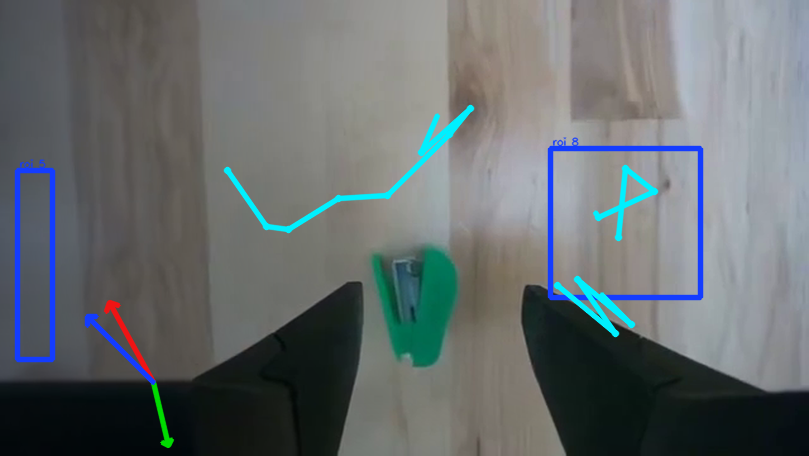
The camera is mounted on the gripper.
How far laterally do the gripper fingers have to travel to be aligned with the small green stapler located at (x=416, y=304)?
Looks like 0.7 centimetres to the left.
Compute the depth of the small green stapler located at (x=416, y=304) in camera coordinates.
The camera is 13.5 centimetres from the small green stapler located at (x=416, y=304).
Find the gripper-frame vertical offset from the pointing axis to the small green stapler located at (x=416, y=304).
Jog 1.5 centimetres down.
